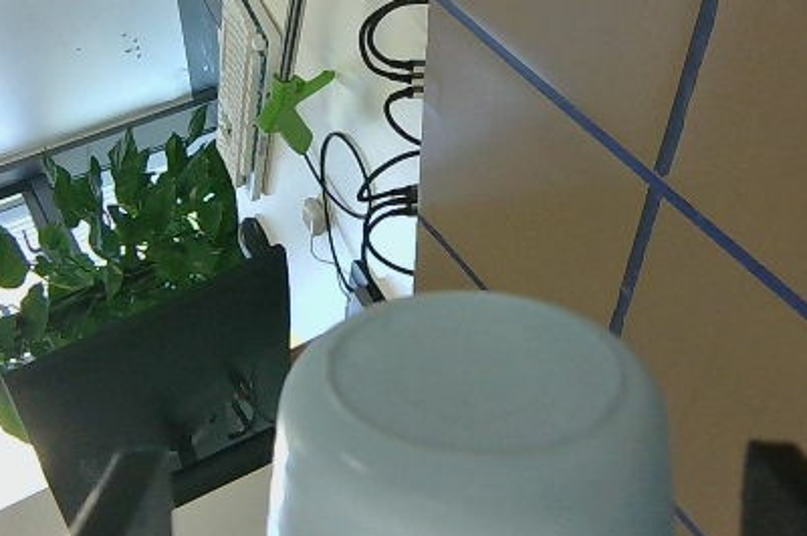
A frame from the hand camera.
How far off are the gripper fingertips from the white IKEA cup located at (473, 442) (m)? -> 0.040 m
